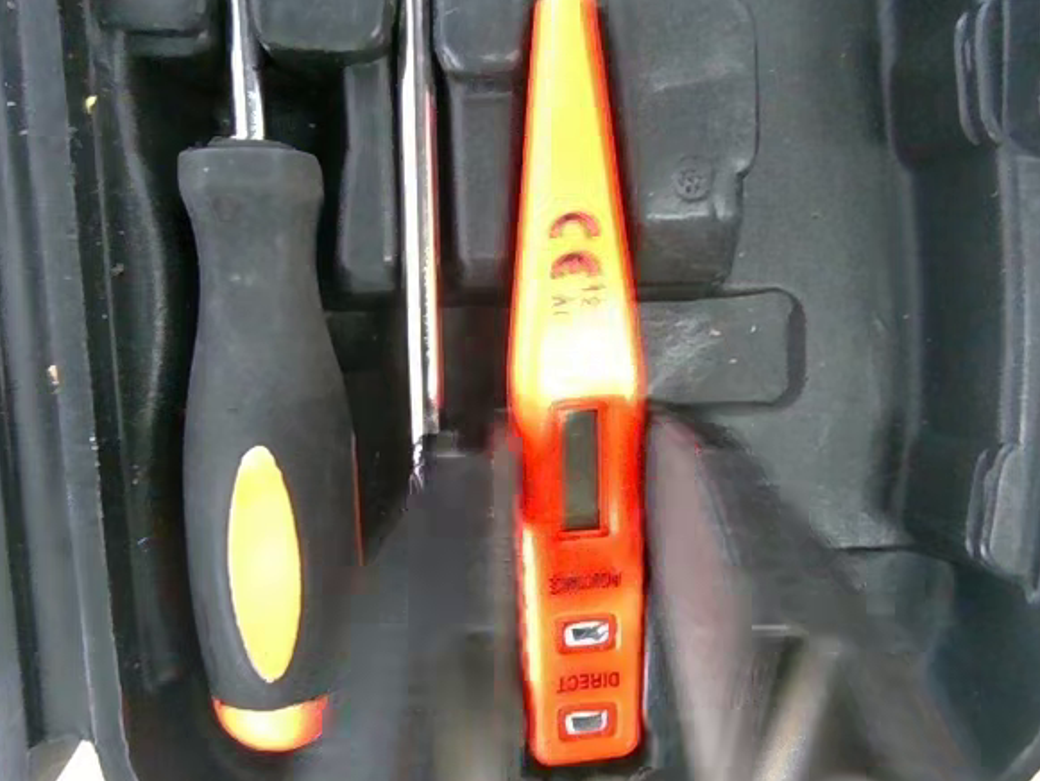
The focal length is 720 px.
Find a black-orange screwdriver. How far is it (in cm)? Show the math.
Position in the image: (264, 502)
Edges: (249, 19), (281, 751)
Apparent span = √((281 − 249)² + (751 − 19)²) = 733 px
Physical span ≈ 9.5 cm
Depth = focal length × physical span / apparent span = 720 × 9.5 / 733 = 9.3 cm
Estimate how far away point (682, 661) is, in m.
0.090
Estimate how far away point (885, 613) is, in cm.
11.9
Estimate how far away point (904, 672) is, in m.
0.065
